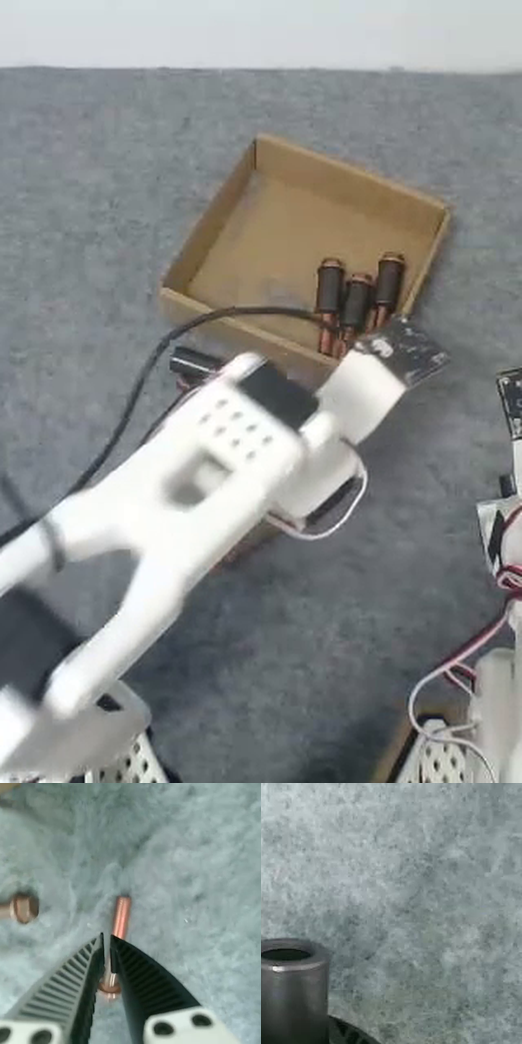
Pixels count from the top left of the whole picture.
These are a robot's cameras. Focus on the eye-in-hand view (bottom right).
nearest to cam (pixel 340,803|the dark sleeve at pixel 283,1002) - the dark sleeve at pixel 283,1002
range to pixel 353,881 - 14 centimeters
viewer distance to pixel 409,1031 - 14 centimeters
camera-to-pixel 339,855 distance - 14 centimeters
